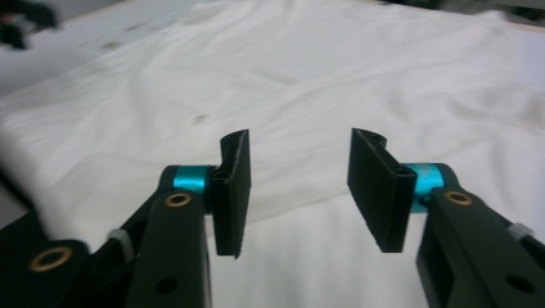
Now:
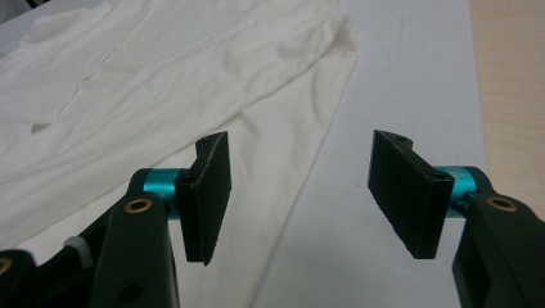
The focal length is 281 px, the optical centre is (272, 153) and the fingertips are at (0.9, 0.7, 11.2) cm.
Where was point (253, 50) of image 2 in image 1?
[421, 97]
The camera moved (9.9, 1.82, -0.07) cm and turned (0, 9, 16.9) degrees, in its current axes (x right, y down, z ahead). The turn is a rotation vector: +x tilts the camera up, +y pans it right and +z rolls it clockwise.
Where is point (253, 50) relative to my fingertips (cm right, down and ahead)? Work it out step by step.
In image 1: (421, 97)
Lens distortion: small
Without the rotation = (421, 97) rotated by (0, -9, -16.9) degrees = (348, 68)
Disparity in x = 348 - 253 = 95 px
Pixels from centre = 348 - 272 = 76 px
Depth = (focal length * move right - pixels from centre * move ahead) / disparity = (281 * 9.9 - 76 * (-0.07)) / 95 = (2781.9 - (-5.32)) / 95 = 2787.22 / 95 = 29.3 cm
Right of the camera: about -1.9 cm
Down from the camera: about -10.9 cm
From the fingertips = (right, down, depth) - fingertips = (-1.9, -10.9, 29.3) - (0.9, 0.7, 11.2) = (-2.8, -11.6, 18.1) cm
Between the fingers? no
